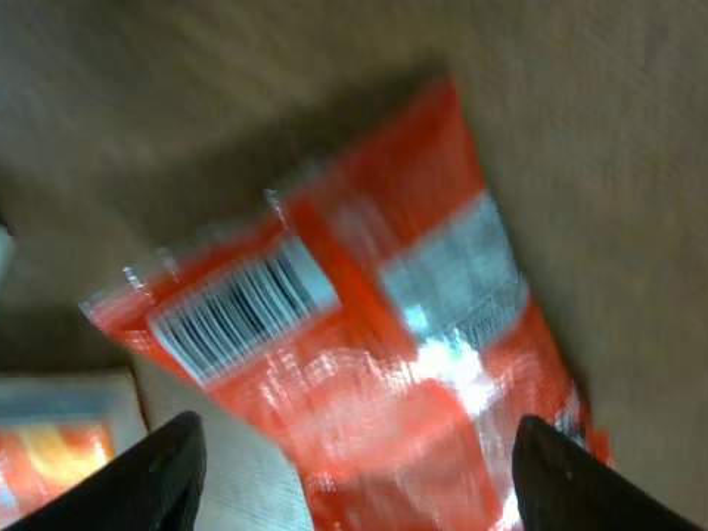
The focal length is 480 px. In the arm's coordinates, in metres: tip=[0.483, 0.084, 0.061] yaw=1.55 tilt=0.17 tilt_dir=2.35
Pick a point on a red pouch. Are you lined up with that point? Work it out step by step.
Red pouch: at (350, 322)
Going straight down, the gripper lands at: (341, 354)
Gap right in the picture ≈ 0.002 m
Gap up in the picture ≈ 0.009 m
Picture right, in the arm's axes = (cos(yaw), sin(yaw)) = (cos(1.55), sin(1.55)) = (0.021, 1.000)
Picture up, in the arm's axes = (-sin(yaw), cos(yaw)) = (-1.000, 0.021)
Move = gap right · picture right + gap up · picture up = 0.002 · (0.021, 1.000) + 0.009 · (-1.000, 0.021) = (-0.009, 0.002) m
Target = tip + move = (0.483, 0.084) + (-0.009, 0.002) = (0.474, 0.086) m
Length of the move = √((-0.009)² + 0.002²) = 0.009 m
Lined up (within 0.02 m)? 0.009 < 0.02, so yes
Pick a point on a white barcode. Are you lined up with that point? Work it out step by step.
White barcode: at (254, 304)
Going straight down, the gripper lands at: (341, 354)
Gap right in the picture ≈ -0.022 m
Gap up in the picture ≈ 0.015 m
Picture right, in the arm's axes = (cos(yaw), sin(yaw)) = (cos(1.55), sin(1.55)) = (0.021, 1.000)
Picture up, in the arm's axes = (-sin(yaw), cos(yaw)) = (-1.000, 0.021)
Move = gap right · picture right + gap up · picture up = -0.022 · (0.021, 1.000) + 0.015 · (-1.000, 0.021) = (-0.015, -0.022) m
Target = tip + move = (0.483, 0.084) + (-0.015, -0.022) = (0.468, 0.062) m
Length of the move = √((-0.015)² + (-0.022)²) = 0.027 m
Lined up (within 0.02 m)? 0.027 ≥ 0.02, so no
